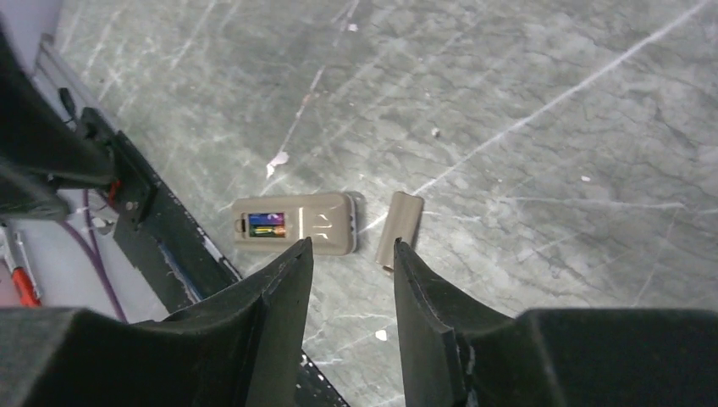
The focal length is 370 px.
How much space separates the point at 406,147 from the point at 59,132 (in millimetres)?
240

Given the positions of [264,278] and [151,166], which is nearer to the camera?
[264,278]

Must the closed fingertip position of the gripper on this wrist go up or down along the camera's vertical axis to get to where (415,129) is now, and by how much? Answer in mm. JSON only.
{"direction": "up", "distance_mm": 71}

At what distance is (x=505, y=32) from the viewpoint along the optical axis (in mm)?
234

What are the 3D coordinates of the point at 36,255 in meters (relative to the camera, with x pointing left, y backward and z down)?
(0.576, -0.636, 0.094)

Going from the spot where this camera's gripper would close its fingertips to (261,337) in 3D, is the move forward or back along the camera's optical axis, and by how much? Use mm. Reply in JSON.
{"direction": "back", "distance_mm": 73}

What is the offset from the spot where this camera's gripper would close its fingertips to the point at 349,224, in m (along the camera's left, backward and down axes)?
(0.007, -0.135, -0.001)

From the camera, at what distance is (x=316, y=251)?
29.6cm

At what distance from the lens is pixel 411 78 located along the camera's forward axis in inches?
10.52

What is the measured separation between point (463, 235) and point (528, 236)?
0.042 metres

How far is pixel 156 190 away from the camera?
438mm

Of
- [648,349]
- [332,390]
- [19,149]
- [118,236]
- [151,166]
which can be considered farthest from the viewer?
[118,236]

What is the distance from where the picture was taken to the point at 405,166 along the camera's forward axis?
272mm

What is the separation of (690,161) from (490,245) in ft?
0.372

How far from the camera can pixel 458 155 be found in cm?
25.2

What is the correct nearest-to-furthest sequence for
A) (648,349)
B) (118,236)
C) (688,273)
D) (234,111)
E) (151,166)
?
(648,349) → (688,273) → (234,111) → (151,166) → (118,236)

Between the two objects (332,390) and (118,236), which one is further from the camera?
(118,236)

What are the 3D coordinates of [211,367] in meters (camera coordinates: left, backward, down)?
(0.023, -0.053, 0.024)

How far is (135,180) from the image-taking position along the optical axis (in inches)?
17.58

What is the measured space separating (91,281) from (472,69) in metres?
0.589

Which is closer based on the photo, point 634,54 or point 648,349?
point 648,349

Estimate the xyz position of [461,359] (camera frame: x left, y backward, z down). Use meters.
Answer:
(-0.012, -0.047, 0.020)

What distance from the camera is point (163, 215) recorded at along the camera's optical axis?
433mm

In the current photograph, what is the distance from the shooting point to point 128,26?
461 mm

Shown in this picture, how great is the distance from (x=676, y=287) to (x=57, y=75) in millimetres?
787

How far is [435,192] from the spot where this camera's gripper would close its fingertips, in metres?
0.127

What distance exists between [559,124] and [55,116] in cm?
32.9
